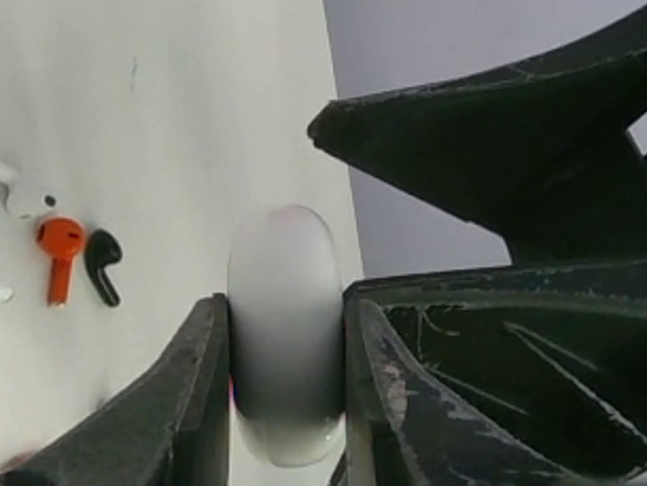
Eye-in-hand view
Query: Is the point at column 463, row 283 set back farther from the camera than the white charging case at pixel column 285, row 336? Answer yes or no.
Result: yes
Query: Which one is more distant from the lens: the point at column 274, row 374 or the point at column 510, row 204?
Result: point at column 510, row 204
Query: What is the depth value of the point at column 444, row 47 (inches)? Digits only.
Result: 29.5
